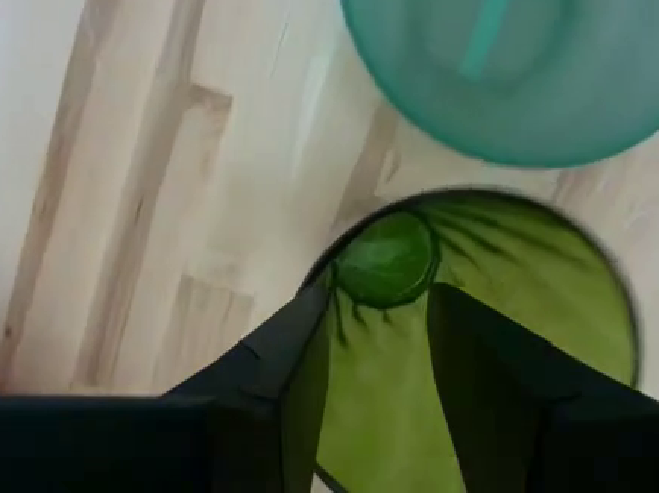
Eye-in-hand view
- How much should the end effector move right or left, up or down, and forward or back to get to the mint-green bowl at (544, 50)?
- 0.102 m to the right, 0.054 m up and 0.179 m forward to reach the mint-green bowl at (544, 50).
